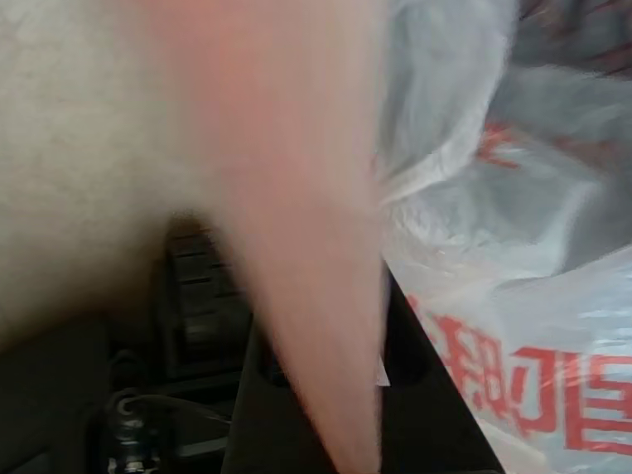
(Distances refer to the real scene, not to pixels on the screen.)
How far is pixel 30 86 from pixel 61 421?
0.228 meters

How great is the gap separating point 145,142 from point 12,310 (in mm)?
234

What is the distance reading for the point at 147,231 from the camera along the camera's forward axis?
489 millimetres

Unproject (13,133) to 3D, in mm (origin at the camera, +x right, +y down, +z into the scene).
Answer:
(-222, -76, 378)

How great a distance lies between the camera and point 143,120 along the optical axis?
408 millimetres

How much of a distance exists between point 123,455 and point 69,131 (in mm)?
236

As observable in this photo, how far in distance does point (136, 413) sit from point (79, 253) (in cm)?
22.2

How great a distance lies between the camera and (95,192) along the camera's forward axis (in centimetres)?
44.0

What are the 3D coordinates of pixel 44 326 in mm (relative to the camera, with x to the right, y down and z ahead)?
(-282, 92, 533)

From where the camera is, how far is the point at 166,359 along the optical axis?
41.9cm

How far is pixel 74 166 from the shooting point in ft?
1.366

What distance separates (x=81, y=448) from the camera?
31.5 centimetres

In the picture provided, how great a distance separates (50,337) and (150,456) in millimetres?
243

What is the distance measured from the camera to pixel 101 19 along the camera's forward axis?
1.135 feet

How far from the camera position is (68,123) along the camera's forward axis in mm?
388

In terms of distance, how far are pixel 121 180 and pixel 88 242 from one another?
76 millimetres

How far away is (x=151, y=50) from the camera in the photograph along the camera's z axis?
373 millimetres

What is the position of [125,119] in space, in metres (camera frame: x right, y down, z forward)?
(-0.147, -0.090, 0.403)
